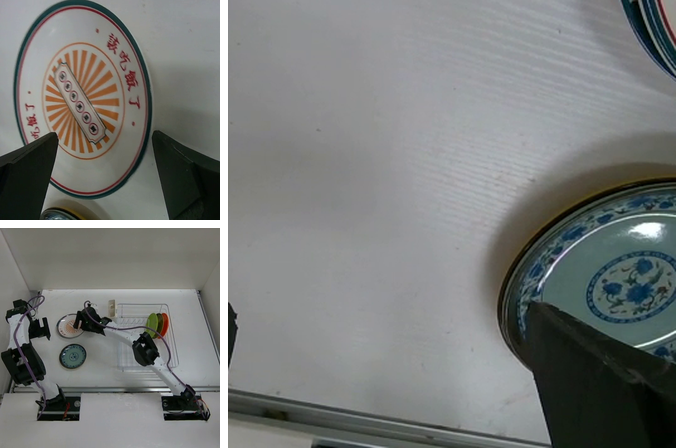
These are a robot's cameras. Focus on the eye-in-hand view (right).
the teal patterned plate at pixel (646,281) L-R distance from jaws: right by 15 cm
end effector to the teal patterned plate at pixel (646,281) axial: 8 cm
